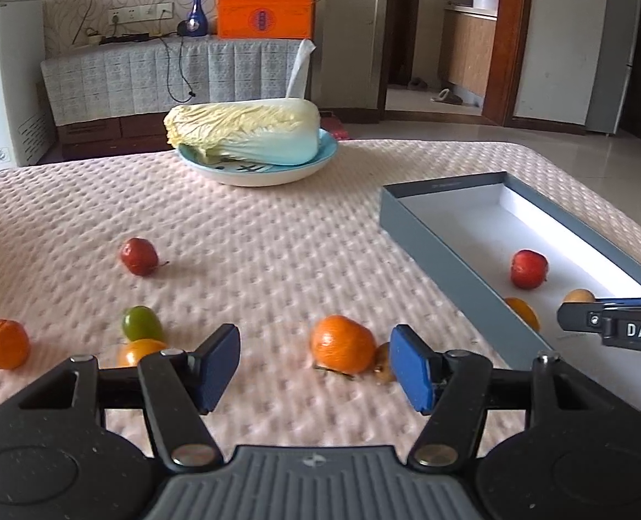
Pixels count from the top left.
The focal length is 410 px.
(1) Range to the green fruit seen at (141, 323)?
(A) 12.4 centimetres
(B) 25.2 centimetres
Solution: B
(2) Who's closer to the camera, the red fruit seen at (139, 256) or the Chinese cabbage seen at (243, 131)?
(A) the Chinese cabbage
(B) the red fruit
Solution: B
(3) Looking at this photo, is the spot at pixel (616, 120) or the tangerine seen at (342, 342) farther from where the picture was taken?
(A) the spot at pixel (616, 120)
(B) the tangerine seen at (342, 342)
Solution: A
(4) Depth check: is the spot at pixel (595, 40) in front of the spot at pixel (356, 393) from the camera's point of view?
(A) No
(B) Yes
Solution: A
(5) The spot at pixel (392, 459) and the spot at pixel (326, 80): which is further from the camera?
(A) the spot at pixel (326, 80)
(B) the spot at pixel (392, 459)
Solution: A
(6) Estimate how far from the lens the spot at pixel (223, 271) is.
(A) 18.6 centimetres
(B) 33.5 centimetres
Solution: B
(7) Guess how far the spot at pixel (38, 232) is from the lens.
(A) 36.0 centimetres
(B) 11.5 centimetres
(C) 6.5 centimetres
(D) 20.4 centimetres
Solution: A
